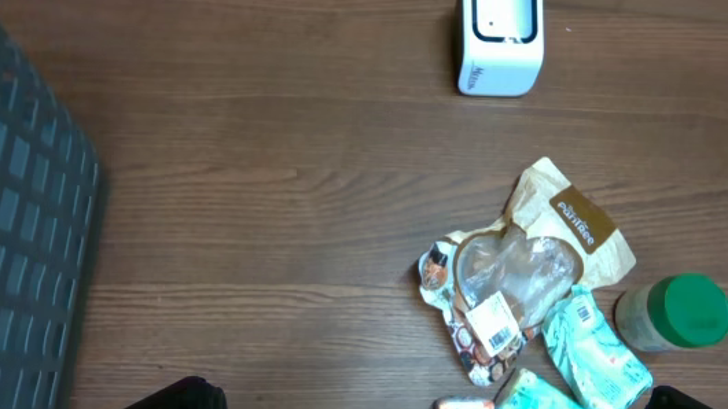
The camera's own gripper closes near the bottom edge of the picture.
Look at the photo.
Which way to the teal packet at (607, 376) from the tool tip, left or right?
Right.
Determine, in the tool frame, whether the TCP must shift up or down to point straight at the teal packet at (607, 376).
Down.
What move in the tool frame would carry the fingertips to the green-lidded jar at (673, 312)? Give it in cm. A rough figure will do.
Right: 21 cm; down: 15 cm; forward: 25 cm.
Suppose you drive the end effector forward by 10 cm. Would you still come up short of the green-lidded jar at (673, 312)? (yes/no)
Yes.
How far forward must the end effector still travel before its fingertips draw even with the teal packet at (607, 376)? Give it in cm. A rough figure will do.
25 cm.
